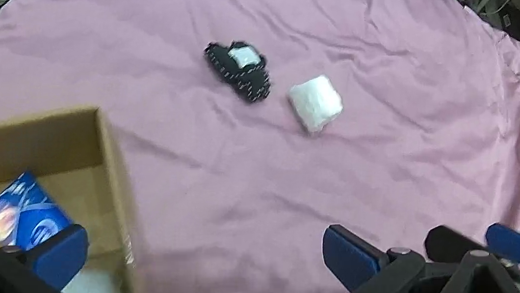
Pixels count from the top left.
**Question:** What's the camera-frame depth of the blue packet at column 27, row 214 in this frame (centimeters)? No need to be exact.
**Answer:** Roughly 24 centimeters.

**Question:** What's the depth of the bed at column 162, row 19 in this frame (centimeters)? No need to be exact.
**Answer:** Roughly 36 centimeters.

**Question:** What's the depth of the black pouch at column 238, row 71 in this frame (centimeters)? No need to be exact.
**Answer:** Roughly 33 centimeters.

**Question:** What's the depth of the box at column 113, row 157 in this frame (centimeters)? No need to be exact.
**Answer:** Roughly 20 centimeters.

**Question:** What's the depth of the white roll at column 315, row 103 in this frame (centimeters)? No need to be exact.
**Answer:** Roughly 32 centimeters.

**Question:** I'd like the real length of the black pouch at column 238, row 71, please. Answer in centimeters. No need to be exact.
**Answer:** Roughly 7 centimeters.

